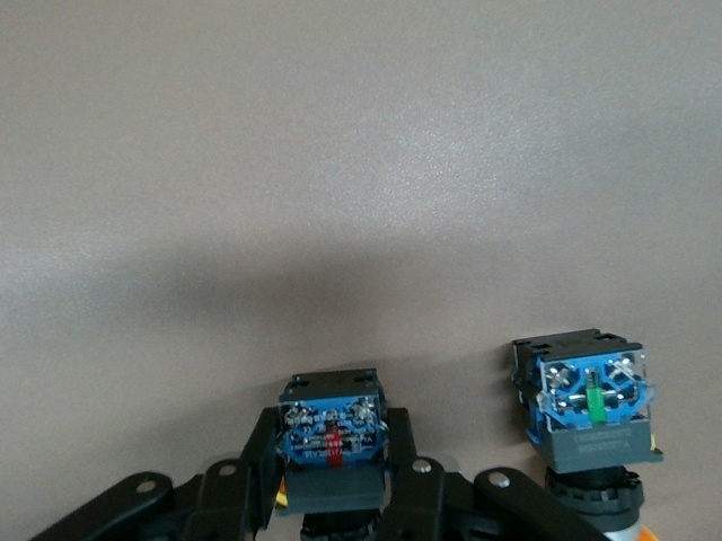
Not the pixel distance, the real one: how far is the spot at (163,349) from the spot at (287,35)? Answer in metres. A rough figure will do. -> 0.12 metres
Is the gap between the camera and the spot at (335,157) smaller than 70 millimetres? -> Nope
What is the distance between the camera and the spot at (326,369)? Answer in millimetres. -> 162 millimetres
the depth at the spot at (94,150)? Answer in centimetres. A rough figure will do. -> 15 centimetres
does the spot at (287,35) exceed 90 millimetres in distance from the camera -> Yep
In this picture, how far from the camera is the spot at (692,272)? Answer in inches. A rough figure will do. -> 6 inches
